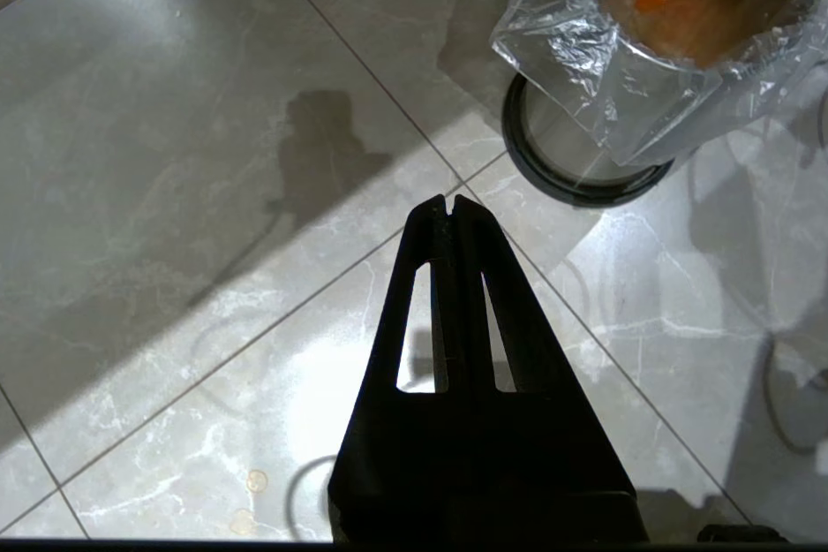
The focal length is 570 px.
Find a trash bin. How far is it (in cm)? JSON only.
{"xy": [665, 25], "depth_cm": 64.7}
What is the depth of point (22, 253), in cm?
72.8
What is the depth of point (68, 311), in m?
0.708
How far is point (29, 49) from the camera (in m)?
0.803
